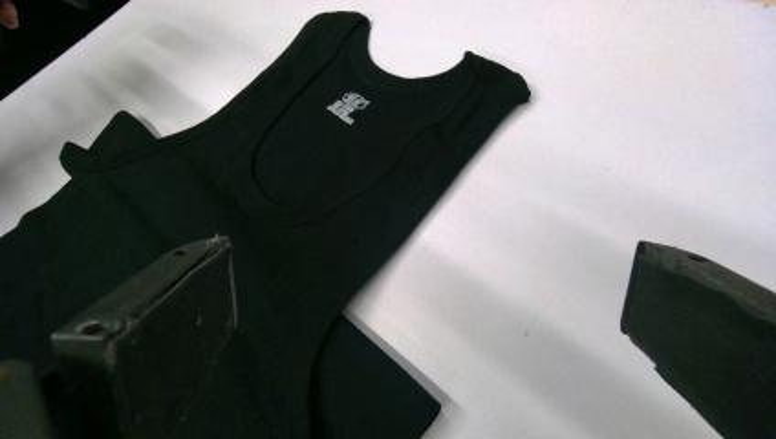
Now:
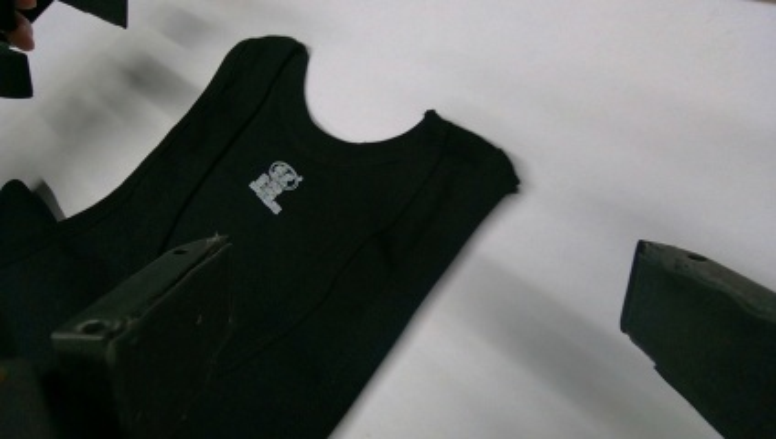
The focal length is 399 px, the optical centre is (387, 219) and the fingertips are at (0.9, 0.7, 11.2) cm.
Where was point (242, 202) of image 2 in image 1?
[321, 119]
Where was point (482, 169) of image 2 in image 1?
[503, 88]
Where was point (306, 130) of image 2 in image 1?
[371, 71]
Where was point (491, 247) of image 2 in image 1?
[509, 135]
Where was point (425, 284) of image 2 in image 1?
[463, 158]
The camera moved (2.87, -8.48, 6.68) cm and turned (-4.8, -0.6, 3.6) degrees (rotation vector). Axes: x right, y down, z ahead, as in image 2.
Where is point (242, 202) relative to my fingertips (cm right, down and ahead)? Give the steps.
In image 1: (321, 119)
Lens distortion: small
Corrected for the turn = (321, 119) rotated by (4.8, 0.6, -3.6) degrees = (316, 87)
Parallax in y = 87 - 202 = -115 px
Pixels from centre = 87 - 219 = -132 px
Depth = (focal length * move down - pixels from centre * move ahead) / parallax = (399 * (-8.48) - (-132) * 6.68) / (-115) = (-3383.52 - (-881.76)) / (-115) = -2501.76 / (-115) = 21.8 cm
Right of the camera = (x - centre x) * depth / focal length = (242 - 387) * 21.8 / 399 = -7.9 cm
Down from the camera = (y - centre y) * depth / focal length = (202 - 219) * 21.8 / 399 = -0.9 cm
Offset = (right, down, depth) - fingertips = (-7.9, -0.9, 21.8) - (0.9, 0.7, 11.2) = (-8.8, -1.6, 10.6) cm
Between the fingers? no
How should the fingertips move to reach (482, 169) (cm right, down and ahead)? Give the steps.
In image 1: (503, 88)
Lens distortion: small
Corrected for the turn = (503, 88) rotated by (4.8, 0.6, -3.6) degrees = (502, 42)
Parallax in y = 42 - 169 = -127 px
Pixels from centre = 42 - 219 = -177 px
Depth = (focal length * move down - pixels from centre * move ahead) / parallax = (399 * (-8.48) - (-177) * 6.68) / (-127) = (-3383.52 - (-1182.36)) / (-127) = -2201.16 / (-127) = 17.3 cm
Right of the camera = (x - centre x) * depth / focal length = (482 - 387) * 17.3 / 399 = 4.1 cm
Down from the camera = (y - centre y) * depth / focal length = (169 - 219) * 17.3 / 399 = -2.2 cm
Offset = (right, down, depth) - fingertips = (4.1, -2.2, 17.3) - (0.9, 0.7, 11.2) = (3.2, -2.9, 6.1) cm
Between the fingers? no
